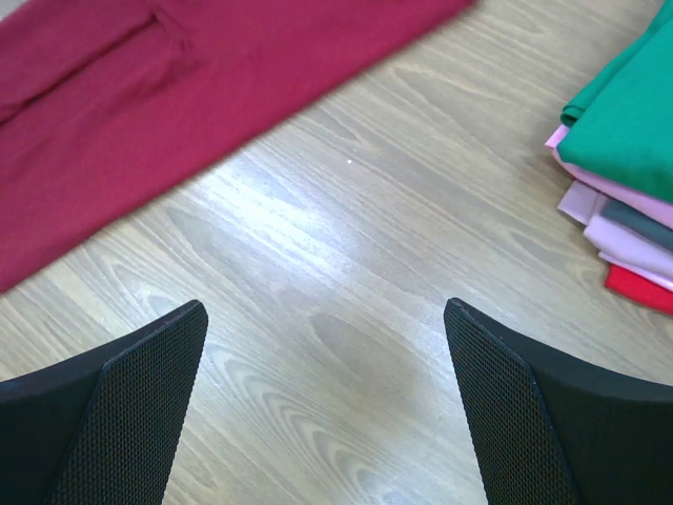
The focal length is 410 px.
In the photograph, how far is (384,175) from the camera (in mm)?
337

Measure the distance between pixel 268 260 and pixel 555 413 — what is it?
279 millimetres

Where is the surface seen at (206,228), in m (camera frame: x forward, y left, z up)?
(0.347, 0.112, 0.022)

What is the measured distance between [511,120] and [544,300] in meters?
0.147

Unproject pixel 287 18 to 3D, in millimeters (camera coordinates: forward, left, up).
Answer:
(374, 47, 216)

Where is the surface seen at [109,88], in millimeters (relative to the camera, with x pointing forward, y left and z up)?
(382, 215, 155)

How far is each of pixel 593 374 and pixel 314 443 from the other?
25.9 cm

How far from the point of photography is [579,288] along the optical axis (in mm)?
301

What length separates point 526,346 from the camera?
98 mm

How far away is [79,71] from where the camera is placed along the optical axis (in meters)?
0.393

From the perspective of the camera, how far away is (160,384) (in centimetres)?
11.2

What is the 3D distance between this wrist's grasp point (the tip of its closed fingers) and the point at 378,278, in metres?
0.176

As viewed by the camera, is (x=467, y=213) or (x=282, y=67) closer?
(x=467, y=213)

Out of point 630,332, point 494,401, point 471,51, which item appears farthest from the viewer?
point 471,51

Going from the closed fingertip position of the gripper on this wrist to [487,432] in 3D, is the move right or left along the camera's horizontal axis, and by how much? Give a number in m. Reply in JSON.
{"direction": "right", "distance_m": 0.045}

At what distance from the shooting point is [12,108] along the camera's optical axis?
392 millimetres

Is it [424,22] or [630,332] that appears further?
[424,22]

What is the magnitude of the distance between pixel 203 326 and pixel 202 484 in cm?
22.2

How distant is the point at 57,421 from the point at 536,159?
34.3 cm

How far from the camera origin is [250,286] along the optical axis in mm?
332

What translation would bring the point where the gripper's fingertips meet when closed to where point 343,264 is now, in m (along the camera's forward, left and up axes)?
(0.177, -0.009, 0.012)

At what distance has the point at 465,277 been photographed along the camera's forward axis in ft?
1.027

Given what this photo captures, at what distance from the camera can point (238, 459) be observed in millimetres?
306

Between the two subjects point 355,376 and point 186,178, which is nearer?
point 355,376

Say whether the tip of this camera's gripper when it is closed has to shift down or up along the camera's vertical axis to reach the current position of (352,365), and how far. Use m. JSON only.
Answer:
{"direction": "down", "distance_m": 0.064}

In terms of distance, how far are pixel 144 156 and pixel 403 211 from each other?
0.232 meters

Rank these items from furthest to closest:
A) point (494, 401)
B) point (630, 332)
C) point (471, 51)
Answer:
1. point (471, 51)
2. point (630, 332)
3. point (494, 401)
